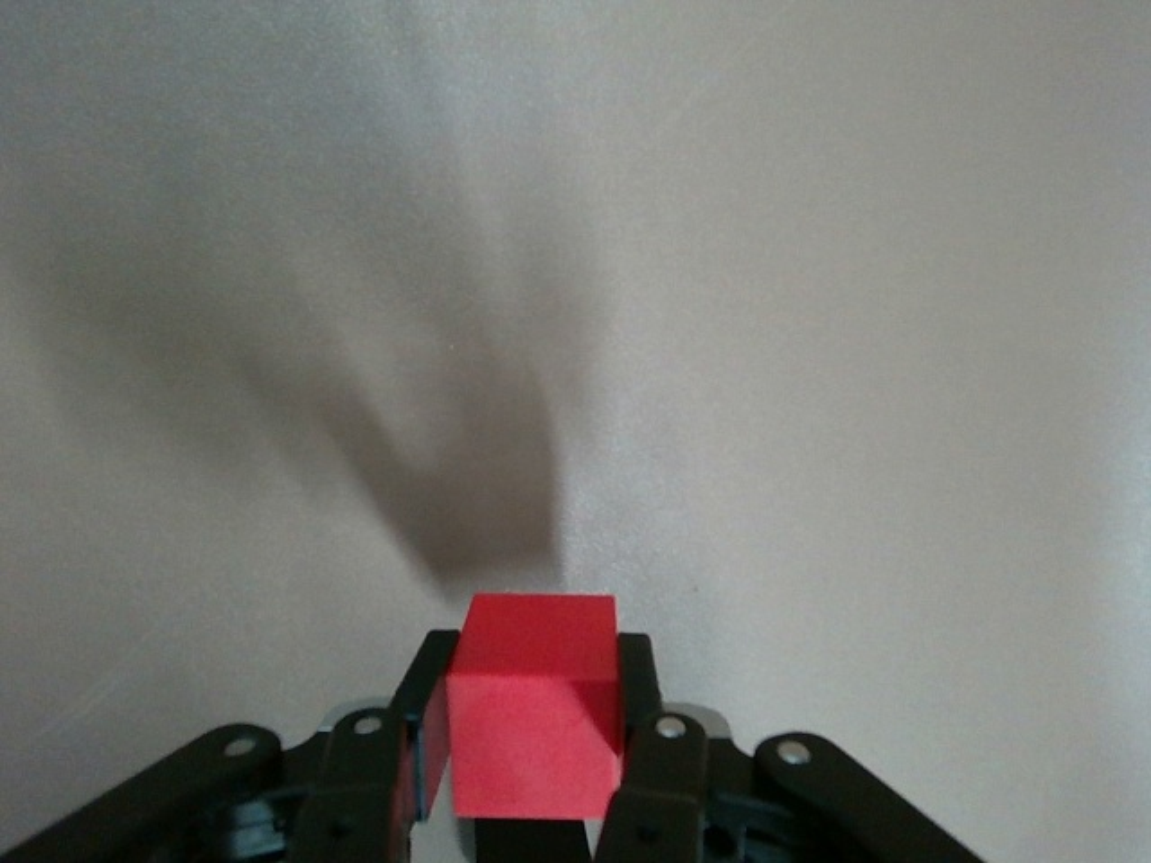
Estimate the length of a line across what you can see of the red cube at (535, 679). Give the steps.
Actual size ≈ 4.7 cm
Edge pixels: (535, 596), (535, 817)
Size in pixels = 817 - 596 = 221 px
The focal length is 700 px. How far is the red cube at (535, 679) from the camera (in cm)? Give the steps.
Depth = focal length × actual size / size in pixels = 700 × 4.7 / 221 = 14.9 cm
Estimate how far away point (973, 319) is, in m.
0.205
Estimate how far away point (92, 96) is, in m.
0.151
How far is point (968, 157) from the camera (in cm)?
18.9
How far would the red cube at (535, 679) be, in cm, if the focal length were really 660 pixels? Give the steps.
Depth = focal length × actual size / size in pixels = 660 × 4.7 / 221 = 14.0 cm
